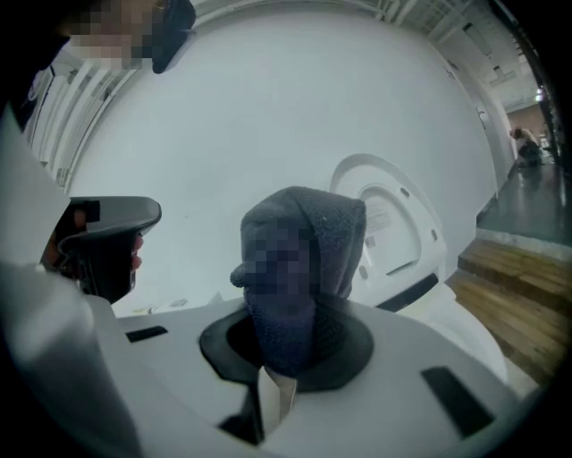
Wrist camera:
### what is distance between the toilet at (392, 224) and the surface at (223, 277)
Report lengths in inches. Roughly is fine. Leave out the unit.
28

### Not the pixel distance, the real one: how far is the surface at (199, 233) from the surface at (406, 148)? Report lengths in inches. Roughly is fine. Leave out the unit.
42

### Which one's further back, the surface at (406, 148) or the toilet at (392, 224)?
surface at (406, 148)

